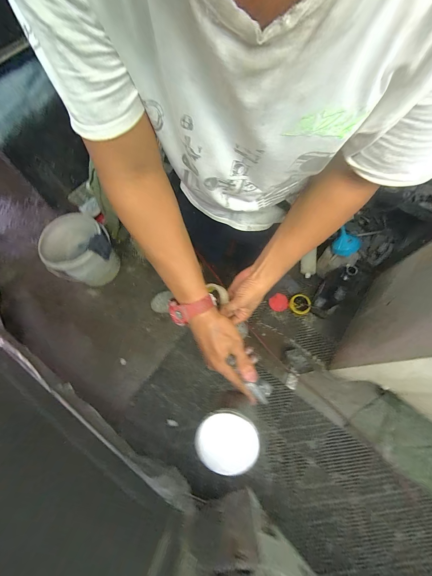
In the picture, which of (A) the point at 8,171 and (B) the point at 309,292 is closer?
(B) the point at 309,292

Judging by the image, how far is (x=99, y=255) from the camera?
1.167m

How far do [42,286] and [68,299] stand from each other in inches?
6.26

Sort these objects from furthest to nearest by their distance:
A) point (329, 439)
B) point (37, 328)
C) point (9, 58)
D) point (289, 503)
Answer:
1. point (37, 328)
2. point (329, 439)
3. point (289, 503)
4. point (9, 58)

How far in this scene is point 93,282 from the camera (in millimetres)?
1276

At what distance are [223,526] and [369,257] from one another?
1280mm

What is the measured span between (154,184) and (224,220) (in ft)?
0.971

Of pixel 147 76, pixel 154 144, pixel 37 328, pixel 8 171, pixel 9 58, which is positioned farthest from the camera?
pixel 8 171

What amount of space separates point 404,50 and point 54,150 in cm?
137.1

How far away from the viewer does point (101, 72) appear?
215mm

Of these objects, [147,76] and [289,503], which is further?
[289,503]

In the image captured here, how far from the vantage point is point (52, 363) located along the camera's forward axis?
48.77 inches

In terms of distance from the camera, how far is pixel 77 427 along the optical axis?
3.278 feet

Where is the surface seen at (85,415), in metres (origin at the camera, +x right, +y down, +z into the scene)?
(-0.554, 0.540, 1.035)

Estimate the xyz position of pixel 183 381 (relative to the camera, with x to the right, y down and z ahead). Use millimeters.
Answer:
(-160, 456, 1192)

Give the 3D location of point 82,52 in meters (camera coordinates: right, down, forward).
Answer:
(-0.110, -0.194, 0.202)

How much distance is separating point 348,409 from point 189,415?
2.401ft

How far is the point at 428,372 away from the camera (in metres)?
0.656

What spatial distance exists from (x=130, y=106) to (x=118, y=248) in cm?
128.2

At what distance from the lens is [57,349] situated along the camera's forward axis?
129.2 cm

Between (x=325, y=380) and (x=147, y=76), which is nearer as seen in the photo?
(x=147, y=76)

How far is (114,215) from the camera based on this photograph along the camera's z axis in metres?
1.381

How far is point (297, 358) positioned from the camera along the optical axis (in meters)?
1.232
